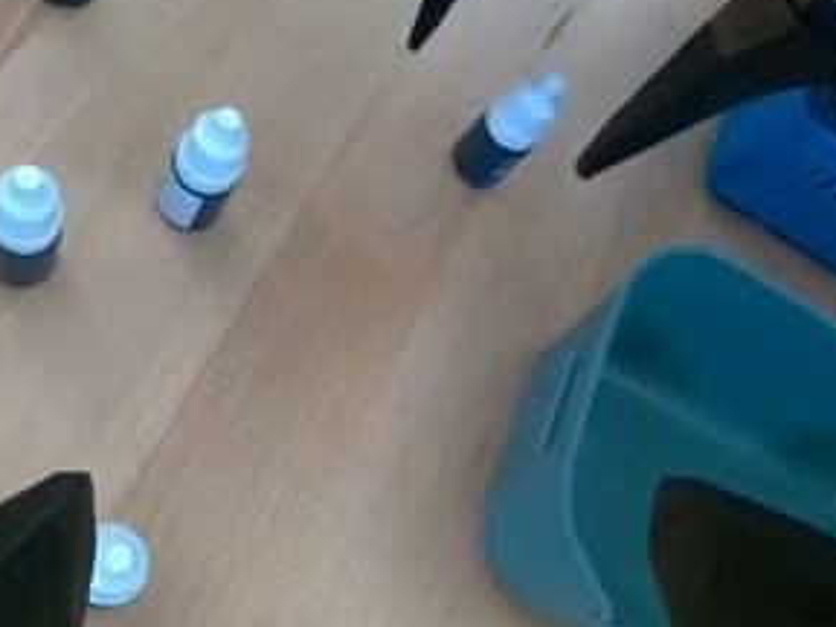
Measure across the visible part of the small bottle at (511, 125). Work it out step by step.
Actual size: about 4.3 cm
Opposite edges: (462, 176), (558, 79)
Size in pixels = sqrt((558 - 462)^2 + (176 - 79)^2) = 136 px
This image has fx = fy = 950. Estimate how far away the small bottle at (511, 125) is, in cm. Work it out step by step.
Depth = focal length * actual size / size in pixels = 950 * 4.3 / 136 = 30.0 cm
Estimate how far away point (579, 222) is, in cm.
31.8
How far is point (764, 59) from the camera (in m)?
0.238
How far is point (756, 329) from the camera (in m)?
0.268
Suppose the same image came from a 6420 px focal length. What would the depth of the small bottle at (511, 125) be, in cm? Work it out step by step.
Depth = focal length * actual size / size in pixels = 6420 * 4.3 / 136 = 203.0 cm
